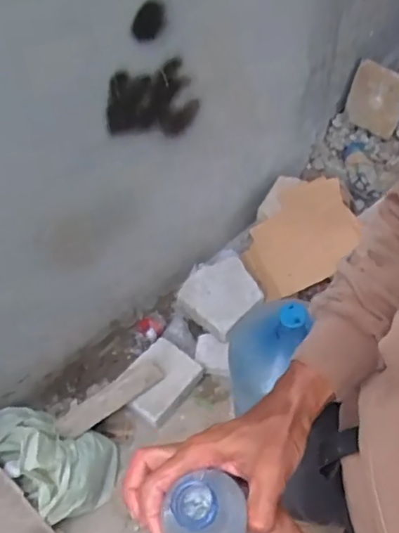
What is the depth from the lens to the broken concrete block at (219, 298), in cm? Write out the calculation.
Edges: (241, 260), (191, 318)
True size across the view ≈ 23.0 cm
Size in pixels = √((241 − 191)² + (318 − 260)²) = 77 px
Focal length ≈ 550 px
Distance from the camera = focal length × true size / size in pixels = 550 × 23.0 / 77 = 164.3 cm
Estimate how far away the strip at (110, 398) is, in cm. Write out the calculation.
Edges: (59, 433), (159, 366)
True size across the view ≈ 31.3 cm
Size in pixels = √((159 − 59)² + (433 − 366)²) = 120 px
Distance from the camera = focal length × true size / size in pixels = 550 × 31.3 / 120 = 143.5 cm
